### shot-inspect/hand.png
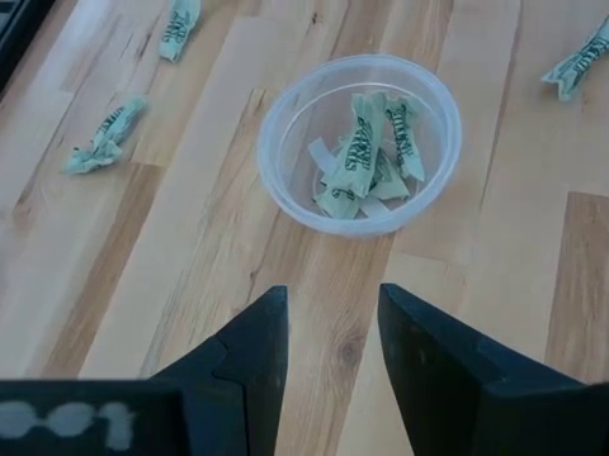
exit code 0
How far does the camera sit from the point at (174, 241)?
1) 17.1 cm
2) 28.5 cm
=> 2
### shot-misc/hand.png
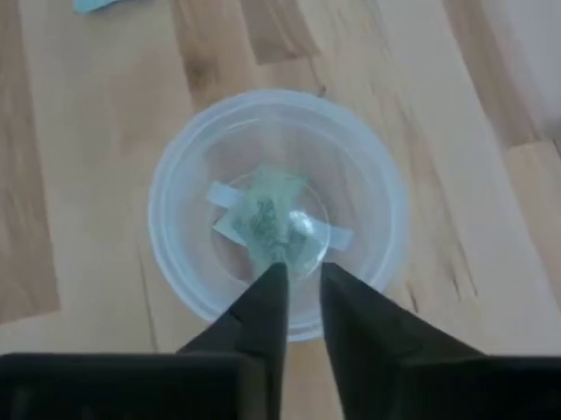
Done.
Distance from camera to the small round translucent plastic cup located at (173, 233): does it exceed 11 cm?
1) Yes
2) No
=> 1
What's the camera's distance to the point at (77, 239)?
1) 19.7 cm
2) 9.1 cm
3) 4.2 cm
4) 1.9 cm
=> 1
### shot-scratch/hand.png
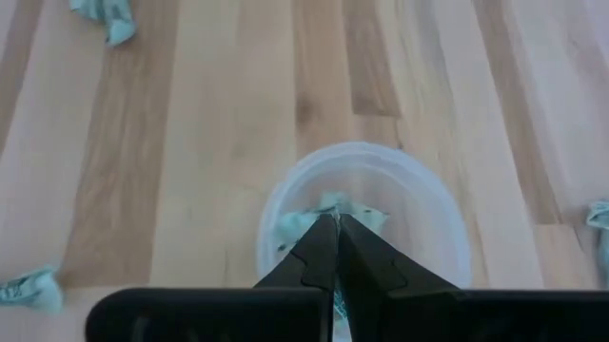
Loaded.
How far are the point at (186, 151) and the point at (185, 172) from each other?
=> 1.4 cm
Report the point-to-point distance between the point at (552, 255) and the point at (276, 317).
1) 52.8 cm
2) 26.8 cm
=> 2
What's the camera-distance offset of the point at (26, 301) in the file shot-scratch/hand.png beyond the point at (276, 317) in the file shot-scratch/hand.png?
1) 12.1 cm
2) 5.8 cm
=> 1
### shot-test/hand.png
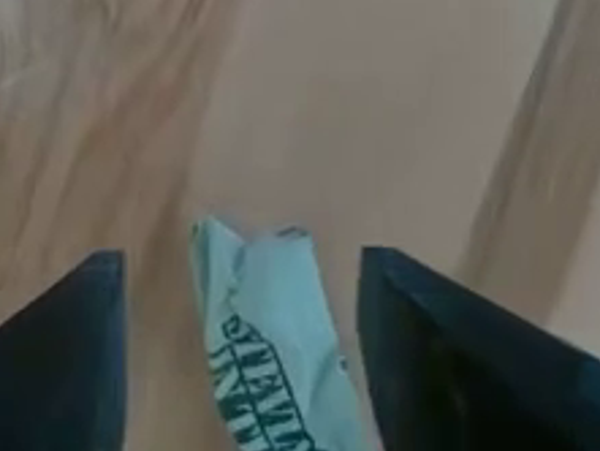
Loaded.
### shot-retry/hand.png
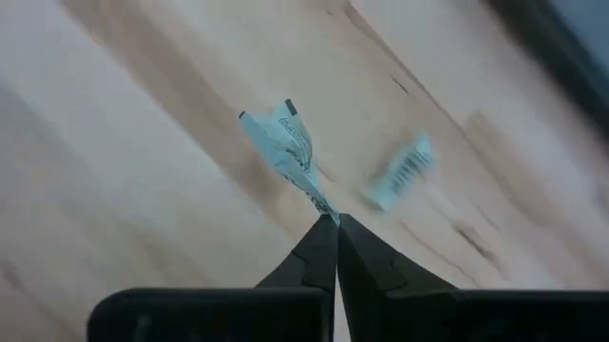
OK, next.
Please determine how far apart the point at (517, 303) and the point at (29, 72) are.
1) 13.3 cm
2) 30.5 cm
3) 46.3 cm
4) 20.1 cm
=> 4
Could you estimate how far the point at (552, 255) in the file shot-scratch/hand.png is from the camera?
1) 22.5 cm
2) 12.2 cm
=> 1
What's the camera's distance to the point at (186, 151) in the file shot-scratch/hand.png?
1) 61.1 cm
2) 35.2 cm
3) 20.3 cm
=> 3
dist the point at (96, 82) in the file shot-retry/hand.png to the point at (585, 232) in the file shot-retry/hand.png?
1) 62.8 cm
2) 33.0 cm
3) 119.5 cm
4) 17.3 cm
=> 2
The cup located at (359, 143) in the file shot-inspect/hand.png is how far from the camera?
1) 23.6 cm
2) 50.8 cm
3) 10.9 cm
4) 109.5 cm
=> 1
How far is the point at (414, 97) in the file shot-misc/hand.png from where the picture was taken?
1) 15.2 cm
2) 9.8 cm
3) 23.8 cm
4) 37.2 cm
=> 3
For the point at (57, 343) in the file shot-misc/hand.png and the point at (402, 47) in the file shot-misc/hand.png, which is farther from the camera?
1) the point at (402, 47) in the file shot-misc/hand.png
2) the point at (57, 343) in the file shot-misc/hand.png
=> 1
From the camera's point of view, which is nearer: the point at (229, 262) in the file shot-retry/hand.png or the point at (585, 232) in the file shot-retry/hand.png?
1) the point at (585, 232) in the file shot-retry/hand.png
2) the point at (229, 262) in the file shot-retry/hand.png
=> 2
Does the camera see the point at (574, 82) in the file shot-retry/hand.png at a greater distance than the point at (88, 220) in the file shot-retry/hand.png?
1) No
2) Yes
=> 2
